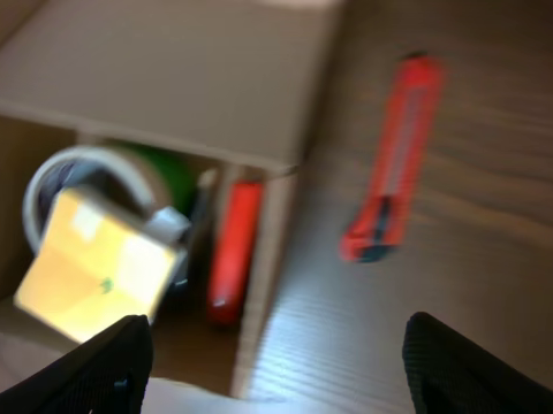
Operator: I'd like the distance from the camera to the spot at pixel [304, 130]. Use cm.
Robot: 27 centimetres, roughly.
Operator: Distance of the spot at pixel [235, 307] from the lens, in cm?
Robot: I'd estimate 27 centimetres.
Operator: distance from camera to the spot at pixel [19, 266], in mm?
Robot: I'd say 270 millimetres.
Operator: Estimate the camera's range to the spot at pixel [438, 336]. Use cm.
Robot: The depth is 8 centimetres.
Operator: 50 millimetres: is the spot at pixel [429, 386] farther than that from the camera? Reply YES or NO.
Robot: YES
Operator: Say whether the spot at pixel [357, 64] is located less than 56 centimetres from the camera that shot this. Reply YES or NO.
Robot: YES
